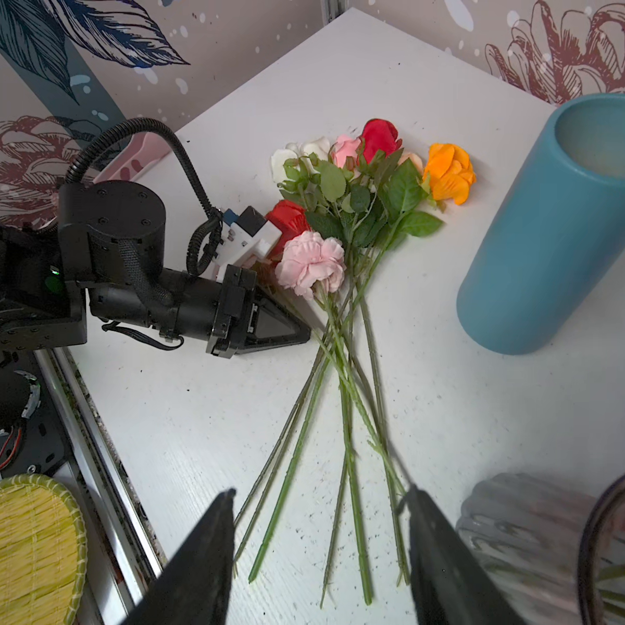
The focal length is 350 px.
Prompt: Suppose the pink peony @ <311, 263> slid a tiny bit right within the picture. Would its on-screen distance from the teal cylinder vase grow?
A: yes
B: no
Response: B

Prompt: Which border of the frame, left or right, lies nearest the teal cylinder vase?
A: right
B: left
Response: A

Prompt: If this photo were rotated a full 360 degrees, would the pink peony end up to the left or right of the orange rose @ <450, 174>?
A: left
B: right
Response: A

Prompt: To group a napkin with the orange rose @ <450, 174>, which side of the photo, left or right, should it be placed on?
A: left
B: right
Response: B

